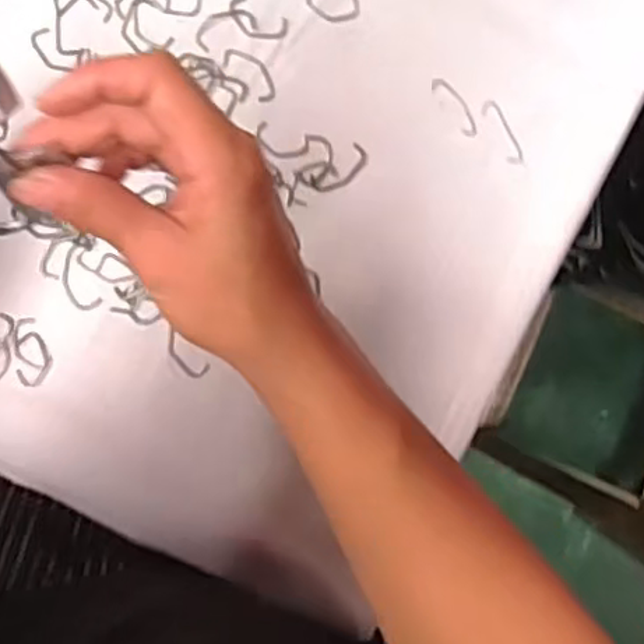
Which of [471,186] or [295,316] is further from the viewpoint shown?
[471,186]

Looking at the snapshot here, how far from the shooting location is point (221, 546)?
0.494 metres

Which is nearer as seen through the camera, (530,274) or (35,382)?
(35,382)

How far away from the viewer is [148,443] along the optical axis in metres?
0.490

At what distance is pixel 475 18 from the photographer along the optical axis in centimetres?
50.8

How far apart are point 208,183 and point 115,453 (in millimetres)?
258

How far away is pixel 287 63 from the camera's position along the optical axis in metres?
0.488

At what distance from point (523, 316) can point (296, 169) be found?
0.170 metres

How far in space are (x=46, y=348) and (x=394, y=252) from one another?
0.212 meters

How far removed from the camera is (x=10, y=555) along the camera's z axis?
0.516 metres

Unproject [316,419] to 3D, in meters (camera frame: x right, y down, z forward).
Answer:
(-0.002, 0.032, 0.305)

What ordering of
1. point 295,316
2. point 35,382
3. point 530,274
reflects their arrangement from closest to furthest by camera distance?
point 295,316 → point 35,382 → point 530,274

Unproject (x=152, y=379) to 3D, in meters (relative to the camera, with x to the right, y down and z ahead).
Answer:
(-0.098, 0.030, 0.491)

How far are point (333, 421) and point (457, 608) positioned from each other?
8.1 cm

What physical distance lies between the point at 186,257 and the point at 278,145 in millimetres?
232

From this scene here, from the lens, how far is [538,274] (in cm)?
53.3

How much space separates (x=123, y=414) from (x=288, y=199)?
155 mm

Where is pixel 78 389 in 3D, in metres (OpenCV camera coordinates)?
(-0.138, 0.035, 0.483)

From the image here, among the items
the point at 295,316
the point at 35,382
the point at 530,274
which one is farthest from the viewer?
the point at 530,274

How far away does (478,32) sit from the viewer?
0.509 meters

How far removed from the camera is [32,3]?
17.85 inches

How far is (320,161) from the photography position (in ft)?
1.637
